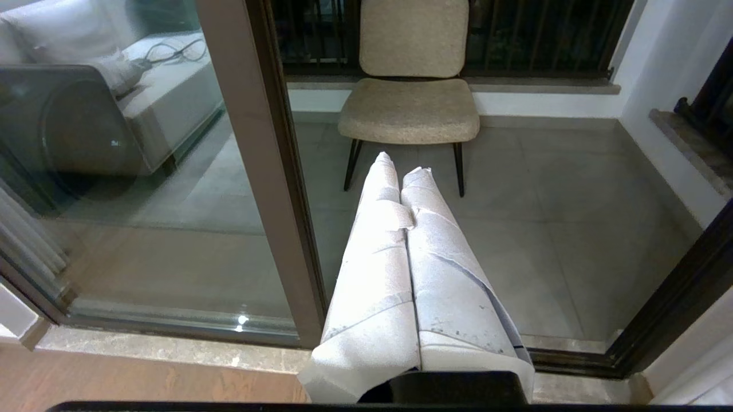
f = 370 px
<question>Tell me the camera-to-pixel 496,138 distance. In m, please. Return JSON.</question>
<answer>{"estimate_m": 2.22}</answer>
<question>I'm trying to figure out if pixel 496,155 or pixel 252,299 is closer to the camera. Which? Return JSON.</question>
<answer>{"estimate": "pixel 252,299"}</answer>
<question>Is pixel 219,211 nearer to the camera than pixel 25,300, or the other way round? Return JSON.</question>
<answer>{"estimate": "pixel 219,211"}</answer>
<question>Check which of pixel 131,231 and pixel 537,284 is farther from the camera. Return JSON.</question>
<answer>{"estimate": "pixel 537,284"}</answer>
